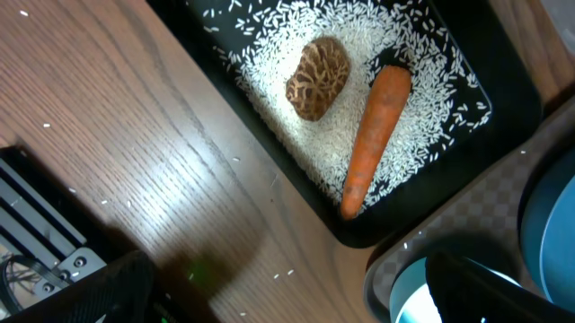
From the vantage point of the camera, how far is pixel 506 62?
0.21 m

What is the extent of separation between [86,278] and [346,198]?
0.670 ft

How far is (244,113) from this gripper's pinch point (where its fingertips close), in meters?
0.17

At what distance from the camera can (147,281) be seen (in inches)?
3.68

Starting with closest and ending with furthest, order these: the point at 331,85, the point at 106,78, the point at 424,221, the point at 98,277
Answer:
the point at 98,277
the point at 331,85
the point at 106,78
the point at 424,221

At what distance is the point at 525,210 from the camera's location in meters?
0.27

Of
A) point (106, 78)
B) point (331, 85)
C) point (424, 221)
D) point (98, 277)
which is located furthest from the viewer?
point (424, 221)

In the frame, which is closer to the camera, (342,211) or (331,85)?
(331,85)

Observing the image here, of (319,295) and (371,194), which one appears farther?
(319,295)

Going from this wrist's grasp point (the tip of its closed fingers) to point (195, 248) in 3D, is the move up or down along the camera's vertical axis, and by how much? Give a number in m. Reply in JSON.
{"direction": "down", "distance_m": 0.049}

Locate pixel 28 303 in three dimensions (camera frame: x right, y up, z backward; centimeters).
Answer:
(-21.2, -11.5, -23.4)

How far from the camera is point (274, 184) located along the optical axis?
26.4cm

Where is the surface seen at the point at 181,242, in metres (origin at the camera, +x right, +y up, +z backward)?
(-0.103, -0.076, -0.275)

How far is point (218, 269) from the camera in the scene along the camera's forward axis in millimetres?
282

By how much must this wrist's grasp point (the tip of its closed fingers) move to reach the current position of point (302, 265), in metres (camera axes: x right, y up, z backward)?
(0.013, -0.066, -0.188)

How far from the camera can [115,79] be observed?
242 mm

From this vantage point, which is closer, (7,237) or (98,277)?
(98,277)

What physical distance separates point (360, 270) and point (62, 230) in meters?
0.27

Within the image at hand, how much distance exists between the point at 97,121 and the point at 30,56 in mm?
71

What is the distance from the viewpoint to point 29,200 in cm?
23.9

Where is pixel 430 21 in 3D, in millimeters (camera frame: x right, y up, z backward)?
(114, 114, -234)

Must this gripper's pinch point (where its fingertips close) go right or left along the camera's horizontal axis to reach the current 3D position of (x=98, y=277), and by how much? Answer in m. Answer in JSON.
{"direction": "left", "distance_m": 0.047}

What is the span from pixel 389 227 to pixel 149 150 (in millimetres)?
217

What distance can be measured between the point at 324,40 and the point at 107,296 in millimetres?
208

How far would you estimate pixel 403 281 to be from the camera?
266 mm

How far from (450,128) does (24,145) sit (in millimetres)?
373

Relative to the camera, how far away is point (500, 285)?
0.221ft
